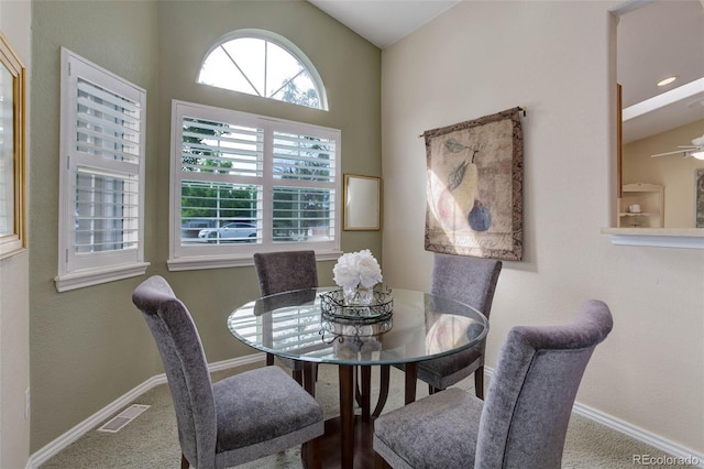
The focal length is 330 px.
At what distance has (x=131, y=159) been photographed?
2445 mm

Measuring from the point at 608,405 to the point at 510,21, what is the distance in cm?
286

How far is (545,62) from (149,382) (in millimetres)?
3843

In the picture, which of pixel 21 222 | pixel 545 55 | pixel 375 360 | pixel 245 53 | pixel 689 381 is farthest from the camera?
pixel 245 53

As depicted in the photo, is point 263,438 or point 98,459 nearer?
point 263,438

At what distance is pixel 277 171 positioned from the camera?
3268mm

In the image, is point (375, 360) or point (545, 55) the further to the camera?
point (545, 55)

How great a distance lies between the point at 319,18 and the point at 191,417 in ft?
12.3

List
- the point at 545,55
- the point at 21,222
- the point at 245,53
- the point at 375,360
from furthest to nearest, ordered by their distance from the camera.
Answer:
the point at 245,53 > the point at 545,55 > the point at 21,222 > the point at 375,360

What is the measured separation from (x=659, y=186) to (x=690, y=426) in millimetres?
5701

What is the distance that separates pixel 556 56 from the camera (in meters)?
2.36

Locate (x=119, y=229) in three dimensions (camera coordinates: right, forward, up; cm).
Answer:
(-166, 238, 4)

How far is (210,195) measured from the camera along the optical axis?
292 cm

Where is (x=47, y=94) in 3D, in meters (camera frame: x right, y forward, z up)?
(-1.69, 1.85, 0.78)

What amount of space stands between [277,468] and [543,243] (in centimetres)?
227

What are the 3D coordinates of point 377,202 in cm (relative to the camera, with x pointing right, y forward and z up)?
(30, 393, 38)

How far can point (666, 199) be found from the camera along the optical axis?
582 centimetres

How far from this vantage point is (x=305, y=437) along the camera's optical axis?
138 cm

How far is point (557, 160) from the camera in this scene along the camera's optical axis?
237cm

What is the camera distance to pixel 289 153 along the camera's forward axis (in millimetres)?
3344

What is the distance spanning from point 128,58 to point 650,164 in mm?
7891

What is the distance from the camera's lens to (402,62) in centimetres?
370

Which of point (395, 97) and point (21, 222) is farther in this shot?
point (395, 97)
